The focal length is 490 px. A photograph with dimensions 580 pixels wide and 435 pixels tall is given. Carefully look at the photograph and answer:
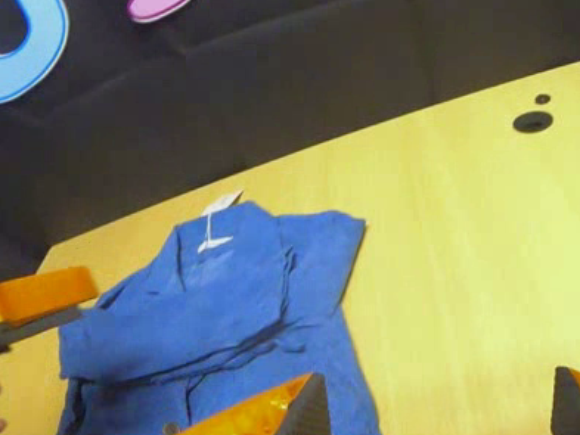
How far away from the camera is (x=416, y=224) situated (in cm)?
50.0

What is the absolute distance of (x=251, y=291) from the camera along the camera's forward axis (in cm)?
50.5

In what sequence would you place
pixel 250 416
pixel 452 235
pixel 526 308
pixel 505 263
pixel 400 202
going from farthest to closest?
pixel 400 202 → pixel 452 235 → pixel 505 263 → pixel 526 308 → pixel 250 416

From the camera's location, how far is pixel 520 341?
0.322 meters

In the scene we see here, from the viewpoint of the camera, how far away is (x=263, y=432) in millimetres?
115

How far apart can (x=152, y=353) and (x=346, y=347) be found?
0.212 m

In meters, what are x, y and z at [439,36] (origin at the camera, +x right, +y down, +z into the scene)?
(0.201, -0.298, 0.607)

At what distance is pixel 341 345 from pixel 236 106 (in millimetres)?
481

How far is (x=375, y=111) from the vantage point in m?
0.715

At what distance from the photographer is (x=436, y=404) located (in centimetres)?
31.8

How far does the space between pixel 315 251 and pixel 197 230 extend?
254mm

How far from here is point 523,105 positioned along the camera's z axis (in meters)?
0.589

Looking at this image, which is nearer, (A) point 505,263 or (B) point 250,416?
(B) point 250,416

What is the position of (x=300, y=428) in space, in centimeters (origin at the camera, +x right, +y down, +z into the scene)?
(-0.1, 6.7, 12.1)

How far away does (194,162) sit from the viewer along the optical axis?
2.680ft

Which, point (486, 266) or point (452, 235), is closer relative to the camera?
point (486, 266)

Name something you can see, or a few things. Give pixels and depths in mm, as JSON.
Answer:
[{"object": "bare table", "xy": [540, 275], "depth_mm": 361}]

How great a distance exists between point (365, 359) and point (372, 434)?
84mm
